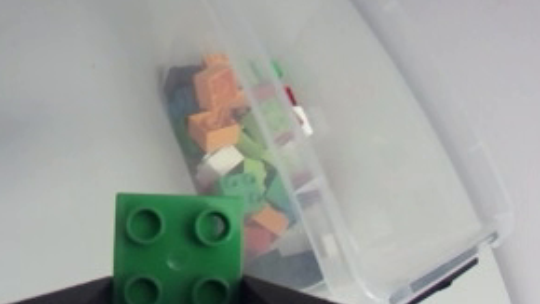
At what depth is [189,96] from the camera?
34.8cm

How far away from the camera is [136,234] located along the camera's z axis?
9.3 cm

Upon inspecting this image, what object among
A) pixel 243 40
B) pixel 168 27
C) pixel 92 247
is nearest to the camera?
pixel 243 40

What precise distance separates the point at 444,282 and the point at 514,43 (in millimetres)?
415

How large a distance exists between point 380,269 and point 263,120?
0.724ft

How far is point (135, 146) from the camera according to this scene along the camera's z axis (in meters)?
0.362

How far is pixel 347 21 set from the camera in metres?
0.385

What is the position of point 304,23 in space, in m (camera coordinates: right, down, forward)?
(0.038, -0.130, 0.419)

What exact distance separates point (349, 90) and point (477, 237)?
18.1cm

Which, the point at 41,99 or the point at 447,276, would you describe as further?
the point at 41,99

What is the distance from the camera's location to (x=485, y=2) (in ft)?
1.703

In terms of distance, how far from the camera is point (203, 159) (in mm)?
342

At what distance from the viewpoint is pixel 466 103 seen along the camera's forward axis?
582 mm

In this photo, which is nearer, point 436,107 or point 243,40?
point 243,40

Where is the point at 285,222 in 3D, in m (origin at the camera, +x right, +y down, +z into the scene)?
(0.010, 0.041, 0.244)

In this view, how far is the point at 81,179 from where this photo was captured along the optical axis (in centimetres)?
32.2

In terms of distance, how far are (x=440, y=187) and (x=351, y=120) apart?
10.8cm

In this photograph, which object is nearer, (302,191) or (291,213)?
(302,191)

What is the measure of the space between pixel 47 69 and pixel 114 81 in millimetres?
67

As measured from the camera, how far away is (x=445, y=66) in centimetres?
59.5

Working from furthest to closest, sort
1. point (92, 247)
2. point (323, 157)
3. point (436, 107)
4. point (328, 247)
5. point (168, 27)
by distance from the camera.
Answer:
point (168, 27) → point (323, 157) → point (436, 107) → point (92, 247) → point (328, 247)

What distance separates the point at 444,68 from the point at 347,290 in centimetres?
51.1

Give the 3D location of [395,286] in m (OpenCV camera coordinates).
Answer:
(0.067, 0.067, 0.204)
